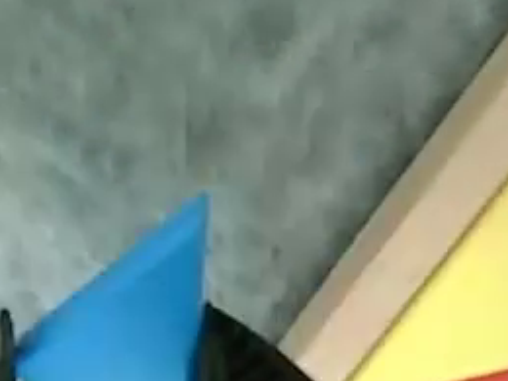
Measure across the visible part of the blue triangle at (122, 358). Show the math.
Physical span ≈ 2.6 cm
Edge pixels: (18, 351), (195, 363)
Span in pixels = √((195 - 18)² + (363 - 351)²) = 177 px
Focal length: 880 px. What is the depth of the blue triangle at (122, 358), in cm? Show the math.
Depth = focal length × physical span / span in pixels = 880 × 2.6 / 177 = 12.9 cm
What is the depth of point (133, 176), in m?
0.15
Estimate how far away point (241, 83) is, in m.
0.14
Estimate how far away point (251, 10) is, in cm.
13.6
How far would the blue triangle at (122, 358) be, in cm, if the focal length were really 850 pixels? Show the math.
Depth = focal length × physical span / span in pixels = 850 × 2.6 / 177 = 12.5 cm
